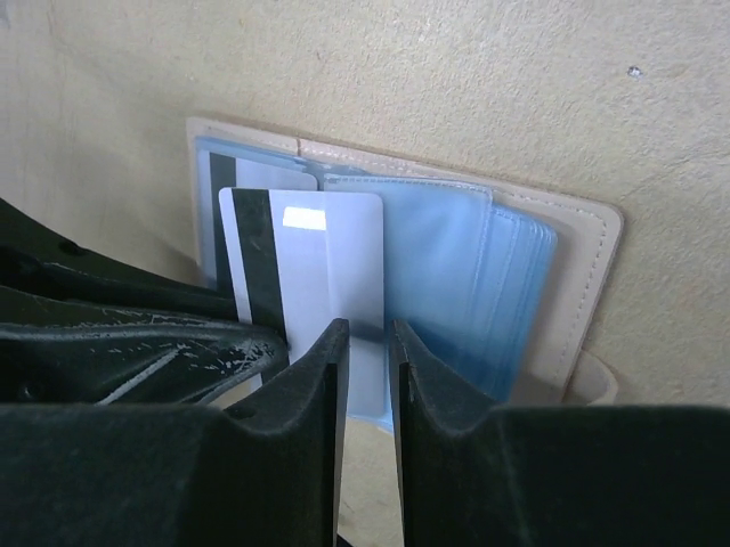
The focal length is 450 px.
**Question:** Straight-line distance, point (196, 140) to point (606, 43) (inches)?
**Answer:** 5.7 inches

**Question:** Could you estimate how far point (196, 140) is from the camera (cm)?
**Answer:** 17.8 centimeters

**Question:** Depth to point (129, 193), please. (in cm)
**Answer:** 22.3 centimeters

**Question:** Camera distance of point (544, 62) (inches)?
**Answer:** 4.2 inches

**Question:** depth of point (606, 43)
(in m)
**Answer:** 0.100 meters

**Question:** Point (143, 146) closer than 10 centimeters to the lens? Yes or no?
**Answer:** No

